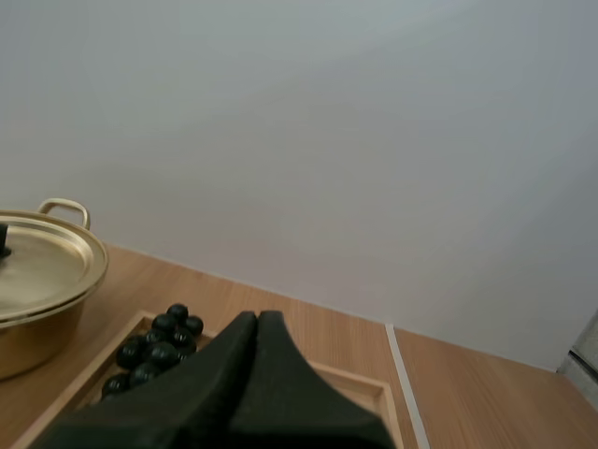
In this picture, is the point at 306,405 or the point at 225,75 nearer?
the point at 306,405

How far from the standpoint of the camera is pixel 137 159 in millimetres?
463

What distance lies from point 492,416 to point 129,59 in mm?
583

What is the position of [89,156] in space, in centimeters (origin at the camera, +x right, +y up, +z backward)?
(-27.5, 9.3, -46.6)

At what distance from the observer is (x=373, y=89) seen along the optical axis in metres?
0.419

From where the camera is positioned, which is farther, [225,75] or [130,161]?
[130,161]

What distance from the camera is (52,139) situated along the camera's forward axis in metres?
0.462

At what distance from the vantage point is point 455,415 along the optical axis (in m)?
0.381

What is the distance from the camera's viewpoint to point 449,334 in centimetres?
51.6

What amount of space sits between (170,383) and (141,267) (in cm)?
45.2

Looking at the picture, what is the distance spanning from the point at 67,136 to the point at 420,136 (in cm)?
44.2

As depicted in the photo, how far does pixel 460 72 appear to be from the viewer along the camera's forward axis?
16.08 inches

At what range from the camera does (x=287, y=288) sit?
51.1 cm

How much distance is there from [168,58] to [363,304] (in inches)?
15.78

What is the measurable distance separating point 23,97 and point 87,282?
12.11 inches

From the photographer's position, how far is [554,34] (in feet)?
1.287

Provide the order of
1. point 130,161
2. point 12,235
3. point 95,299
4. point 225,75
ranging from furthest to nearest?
1. point 130,161
2. point 225,75
3. point 95,299
4. point 12,235

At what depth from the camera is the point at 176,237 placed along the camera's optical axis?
1.630ft

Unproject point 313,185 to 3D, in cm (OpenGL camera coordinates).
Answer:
(1.5, 5.4, -46.0)

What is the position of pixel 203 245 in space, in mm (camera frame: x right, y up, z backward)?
(-135, -24, -498)

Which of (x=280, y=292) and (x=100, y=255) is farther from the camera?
(x=280, y=292)

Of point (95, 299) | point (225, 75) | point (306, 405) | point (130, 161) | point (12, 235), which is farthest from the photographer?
point (130, 161)

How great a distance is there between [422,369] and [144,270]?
373 mm
